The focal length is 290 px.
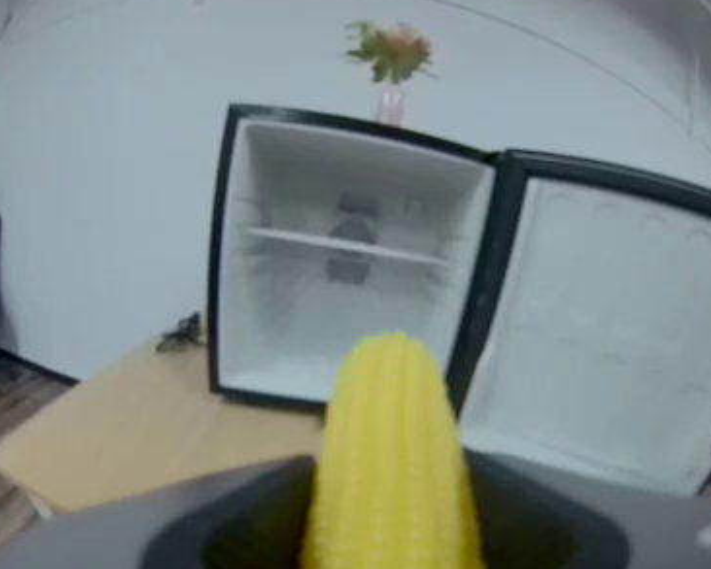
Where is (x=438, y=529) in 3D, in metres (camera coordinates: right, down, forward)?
(0.027, 0.085, 0.079)

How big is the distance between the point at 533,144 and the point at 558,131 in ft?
0.489

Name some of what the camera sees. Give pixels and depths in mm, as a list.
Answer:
- corn (385, 552): 73 mm
- open fridge (344, 270): 632 mm

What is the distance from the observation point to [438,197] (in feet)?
1.837

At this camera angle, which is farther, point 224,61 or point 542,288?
point 224,61

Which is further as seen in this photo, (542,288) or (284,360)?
(284,360)

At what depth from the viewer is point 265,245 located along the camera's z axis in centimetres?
56.7

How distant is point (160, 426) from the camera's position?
15.27 inches

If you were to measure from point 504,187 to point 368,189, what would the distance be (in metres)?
0.299

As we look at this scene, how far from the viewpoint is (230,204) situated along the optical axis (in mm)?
404

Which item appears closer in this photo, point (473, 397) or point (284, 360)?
point (473, 397)

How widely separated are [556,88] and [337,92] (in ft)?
3.037

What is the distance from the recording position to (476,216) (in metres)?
0.411

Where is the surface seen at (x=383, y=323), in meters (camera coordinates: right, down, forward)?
(0.063, 0.088, 0.654)

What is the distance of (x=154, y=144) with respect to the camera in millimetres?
1059

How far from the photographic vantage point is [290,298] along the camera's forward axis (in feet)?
2.103

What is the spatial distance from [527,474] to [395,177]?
1.721 ft

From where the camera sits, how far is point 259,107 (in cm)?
38.0
